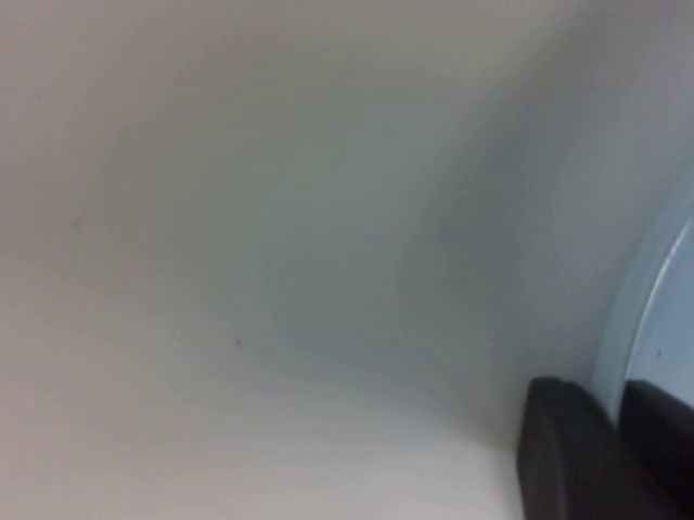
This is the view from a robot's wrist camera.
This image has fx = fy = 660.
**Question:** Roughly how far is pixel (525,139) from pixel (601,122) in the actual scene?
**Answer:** About 1.4 cm.

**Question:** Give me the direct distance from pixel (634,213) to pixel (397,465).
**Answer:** About 6.1 cm.

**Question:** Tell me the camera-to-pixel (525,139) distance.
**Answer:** About 11.2 cm.

